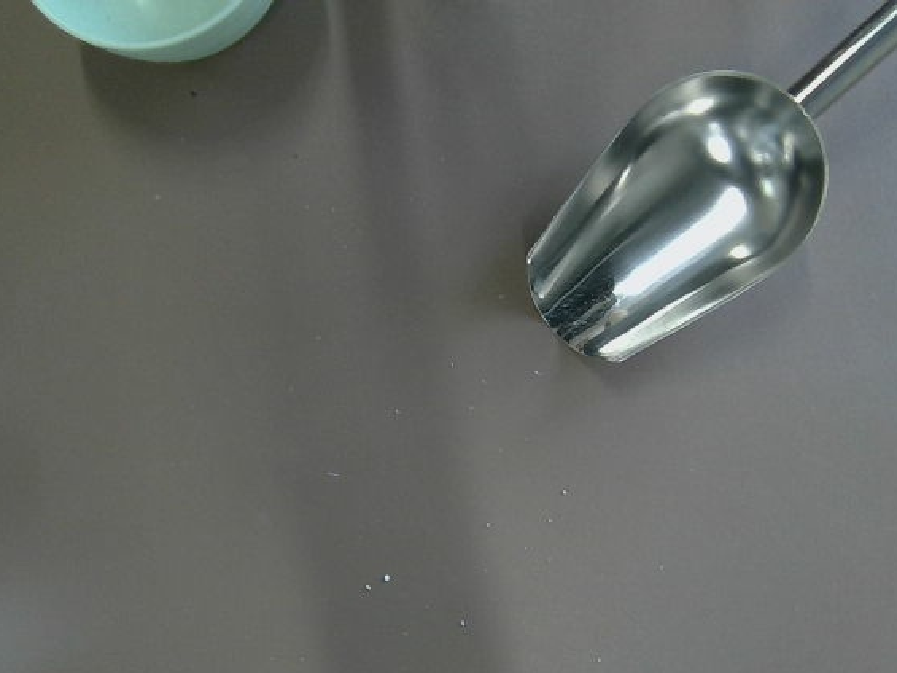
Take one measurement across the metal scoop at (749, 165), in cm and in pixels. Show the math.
Real size: about 9.1 cm
Edge pixels: (668, 84), (812, 228)
Size in the image = sqrt((812 - 668)^2 + (228 - 84)^2) = 204 px
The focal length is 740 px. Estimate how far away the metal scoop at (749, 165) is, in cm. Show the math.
Distance from the camera = focal length * real size / size in the image = 740 * 9.1 / 204 = 33.0 cm
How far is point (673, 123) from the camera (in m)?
0.339
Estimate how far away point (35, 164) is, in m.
0.396
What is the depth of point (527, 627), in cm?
37.5
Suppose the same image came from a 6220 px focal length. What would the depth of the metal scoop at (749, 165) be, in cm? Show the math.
Distance from the camera = focal length * real size / size in the image = 6220 * 9.1 / 204 = 277.5 cm
